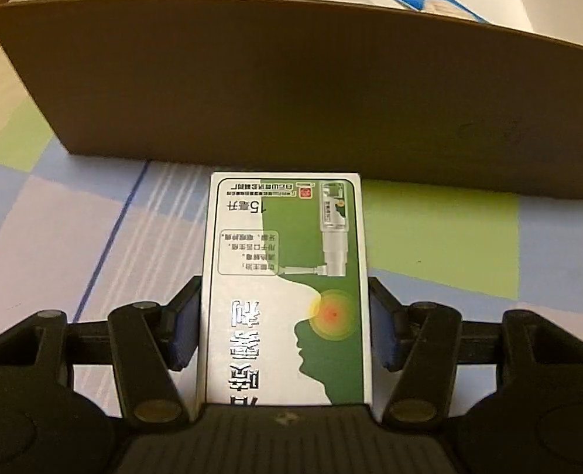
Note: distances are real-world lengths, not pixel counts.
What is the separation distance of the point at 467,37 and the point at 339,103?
0.207ft

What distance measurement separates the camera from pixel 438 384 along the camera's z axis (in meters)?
0.07

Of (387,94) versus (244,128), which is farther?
(244,128)

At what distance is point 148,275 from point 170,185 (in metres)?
0.05

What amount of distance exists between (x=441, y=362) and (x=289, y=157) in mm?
164

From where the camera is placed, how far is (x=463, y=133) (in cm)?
19.0

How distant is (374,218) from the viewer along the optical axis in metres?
0.23

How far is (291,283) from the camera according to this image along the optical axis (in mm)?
136

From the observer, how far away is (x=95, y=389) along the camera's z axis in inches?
7.39

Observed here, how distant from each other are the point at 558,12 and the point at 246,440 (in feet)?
1.15

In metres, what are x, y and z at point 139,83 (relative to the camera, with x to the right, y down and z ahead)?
(-0.068, -0.067, 0.178)

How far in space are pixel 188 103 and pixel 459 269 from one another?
160 millimetres

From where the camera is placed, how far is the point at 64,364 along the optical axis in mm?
79

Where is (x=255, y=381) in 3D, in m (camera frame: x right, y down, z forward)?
(-0.010, 0.043, 0.125)

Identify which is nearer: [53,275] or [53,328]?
[53,328]

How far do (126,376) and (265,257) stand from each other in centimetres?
7.2

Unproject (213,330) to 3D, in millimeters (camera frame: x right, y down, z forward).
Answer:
(-23, 29, 130)

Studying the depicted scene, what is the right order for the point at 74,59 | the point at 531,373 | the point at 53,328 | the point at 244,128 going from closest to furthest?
the point at 531,373 < the point at 53,328 < the point at 74,59 < the point at 244,128

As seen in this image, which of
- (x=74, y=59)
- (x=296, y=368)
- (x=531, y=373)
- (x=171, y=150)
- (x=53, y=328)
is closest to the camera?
(x=531, y=373)

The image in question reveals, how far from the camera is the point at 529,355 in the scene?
0.07 m

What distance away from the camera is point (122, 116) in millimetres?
203

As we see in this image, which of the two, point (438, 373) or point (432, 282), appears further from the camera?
point (432, 282)

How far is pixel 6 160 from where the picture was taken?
0.24 m
